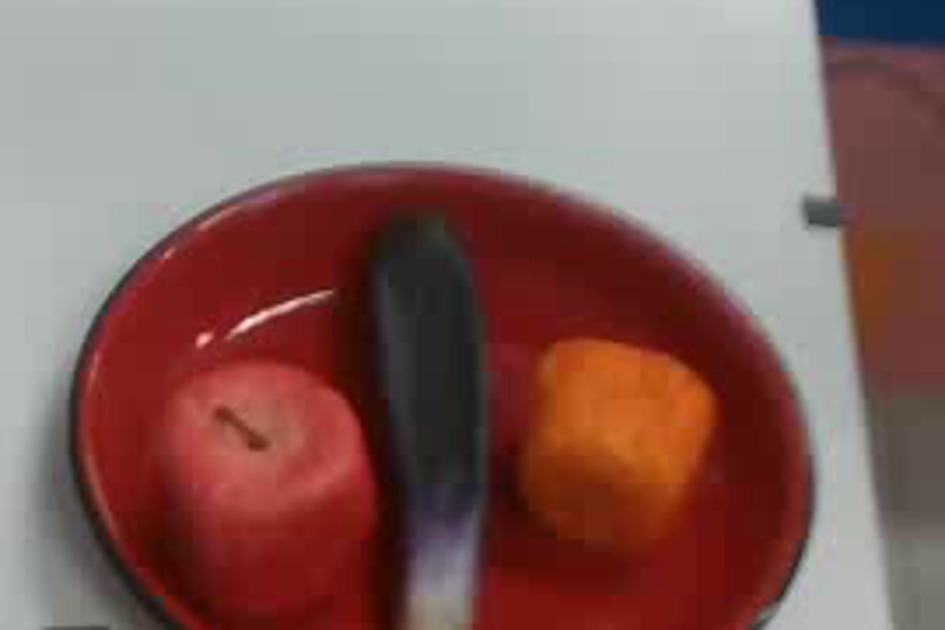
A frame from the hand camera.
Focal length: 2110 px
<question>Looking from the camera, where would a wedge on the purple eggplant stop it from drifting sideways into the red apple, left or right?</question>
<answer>left</answer>
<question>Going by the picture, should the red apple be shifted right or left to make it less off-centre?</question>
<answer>right</answer>
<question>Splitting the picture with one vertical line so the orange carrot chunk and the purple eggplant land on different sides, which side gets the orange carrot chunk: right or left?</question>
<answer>right</answer>
